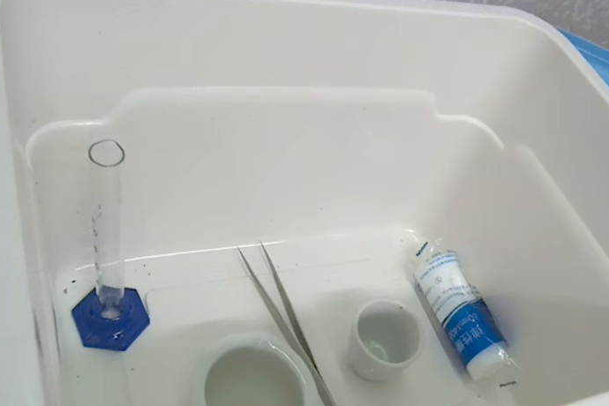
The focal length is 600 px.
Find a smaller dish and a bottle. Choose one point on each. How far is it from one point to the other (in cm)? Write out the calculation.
Smaller dish: at (380, 346), depth ≈ 37.9 cm
Bottle: at (460, 309), depth ≈ 40.1 cm
Gap across the image ≈ 6.0 cm
Depth gap = 40.1 − 37.9 = 2.2 cm
Total distance = √(gap across the image² + depth gap²) = √(6.0² + 2.2²) = 6.4 cm
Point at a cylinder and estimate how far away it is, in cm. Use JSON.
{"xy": [102, 238], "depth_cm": 34.5}
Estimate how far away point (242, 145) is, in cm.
34.9
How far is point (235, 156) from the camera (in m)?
0.353
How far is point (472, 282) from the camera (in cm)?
42.1
